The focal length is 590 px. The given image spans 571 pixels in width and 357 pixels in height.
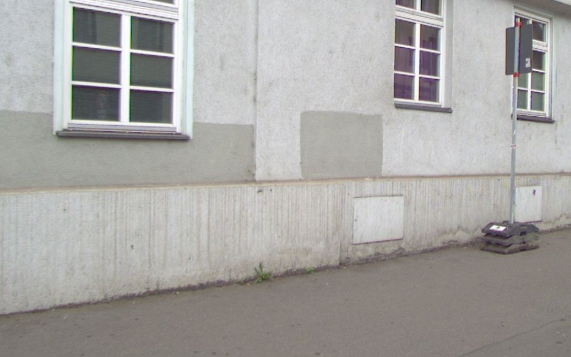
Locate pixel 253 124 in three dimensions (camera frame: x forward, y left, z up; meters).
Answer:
(6.07, 0.32, 0.54)

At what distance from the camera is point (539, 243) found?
773 cm

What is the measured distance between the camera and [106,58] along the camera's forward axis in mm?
5359

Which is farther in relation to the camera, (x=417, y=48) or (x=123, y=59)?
(x=417, y=48)

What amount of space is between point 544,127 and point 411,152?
311cm

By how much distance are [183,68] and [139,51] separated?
0.44 metres

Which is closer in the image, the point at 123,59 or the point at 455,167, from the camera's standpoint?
the point at 123,59

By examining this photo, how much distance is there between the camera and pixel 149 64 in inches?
220

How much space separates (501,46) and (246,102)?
439cm

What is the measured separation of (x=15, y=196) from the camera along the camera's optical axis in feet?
15.7

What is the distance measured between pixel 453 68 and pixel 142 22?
4.24 meters

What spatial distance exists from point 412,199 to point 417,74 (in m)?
1.62

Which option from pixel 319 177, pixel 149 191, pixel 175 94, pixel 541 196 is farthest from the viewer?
pixel 541 196

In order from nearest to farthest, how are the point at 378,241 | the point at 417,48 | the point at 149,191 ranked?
the point at 149,191 → the point at 378,241 → the point at 417,48

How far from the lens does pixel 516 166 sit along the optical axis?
8650 millimetres

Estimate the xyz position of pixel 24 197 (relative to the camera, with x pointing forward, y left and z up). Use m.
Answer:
(4.81, 2.01, -0.14)

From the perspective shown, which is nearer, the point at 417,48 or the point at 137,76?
the point at 137,76

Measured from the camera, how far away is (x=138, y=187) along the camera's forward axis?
5.29m

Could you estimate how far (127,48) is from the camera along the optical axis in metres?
5.46

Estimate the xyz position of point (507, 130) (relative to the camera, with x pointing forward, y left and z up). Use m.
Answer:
(8.47, -3.33, 0.69)

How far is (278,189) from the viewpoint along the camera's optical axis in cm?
609

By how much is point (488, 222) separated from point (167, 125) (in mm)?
4765

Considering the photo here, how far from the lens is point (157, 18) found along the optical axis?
18.5 ft
